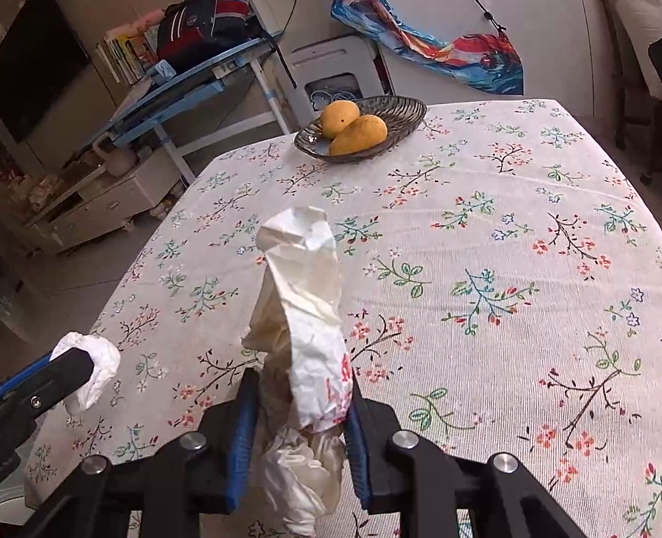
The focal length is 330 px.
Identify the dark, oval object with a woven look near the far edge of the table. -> It is a shallow bowl or basket.
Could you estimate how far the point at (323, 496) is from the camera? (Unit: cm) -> 8.2cm
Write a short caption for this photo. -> Gripper holding crumpled paper over a table
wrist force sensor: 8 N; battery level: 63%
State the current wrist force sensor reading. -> The wrist force sensor reads 8 N.
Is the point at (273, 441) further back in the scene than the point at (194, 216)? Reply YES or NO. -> NO
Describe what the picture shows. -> A black gripper with blue pads holds a crumpled white wrapper above a table with a flowery cloth, where two yellow-orange fruits sit in a dark bowl, and a second gripper holding something white is at the left.
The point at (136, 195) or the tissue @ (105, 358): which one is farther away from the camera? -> the point at (136, 195)
